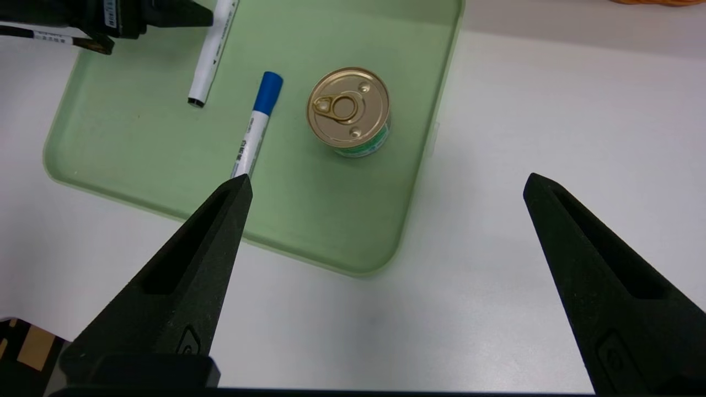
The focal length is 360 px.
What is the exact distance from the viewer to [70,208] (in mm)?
363

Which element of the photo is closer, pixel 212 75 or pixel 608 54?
pixel 608 54

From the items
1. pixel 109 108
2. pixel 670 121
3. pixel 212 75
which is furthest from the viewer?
pixel 109 108

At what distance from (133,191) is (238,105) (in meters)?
0.135

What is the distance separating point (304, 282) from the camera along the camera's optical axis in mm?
301

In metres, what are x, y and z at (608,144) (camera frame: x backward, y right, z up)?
(-0.270, 0.192, 0.043)

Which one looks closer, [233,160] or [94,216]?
[233,160]

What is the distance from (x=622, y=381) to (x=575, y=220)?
0.038m

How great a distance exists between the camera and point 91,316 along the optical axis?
338 mm

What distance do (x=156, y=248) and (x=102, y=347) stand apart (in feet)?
1.011

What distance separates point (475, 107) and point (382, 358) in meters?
0.215

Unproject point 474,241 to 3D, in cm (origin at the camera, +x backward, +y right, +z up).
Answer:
(-27.8, 9.2, -3.2)

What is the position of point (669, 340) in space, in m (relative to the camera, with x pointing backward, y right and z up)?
(-0.060, 0.053, -0.024)

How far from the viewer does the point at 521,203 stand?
0.905 feet

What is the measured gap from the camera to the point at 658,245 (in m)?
0.252

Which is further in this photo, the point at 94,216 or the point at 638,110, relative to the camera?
the point at 94,216

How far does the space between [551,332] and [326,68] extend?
0.930 ft

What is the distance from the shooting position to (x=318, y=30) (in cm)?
33.5

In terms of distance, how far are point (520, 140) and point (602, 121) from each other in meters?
0.061

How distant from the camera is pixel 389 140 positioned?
0.304m

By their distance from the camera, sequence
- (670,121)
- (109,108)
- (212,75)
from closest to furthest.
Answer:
(670,121)
(212,75)
(109,108)

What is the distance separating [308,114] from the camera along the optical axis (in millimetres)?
284

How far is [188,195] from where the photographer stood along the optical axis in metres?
0.336
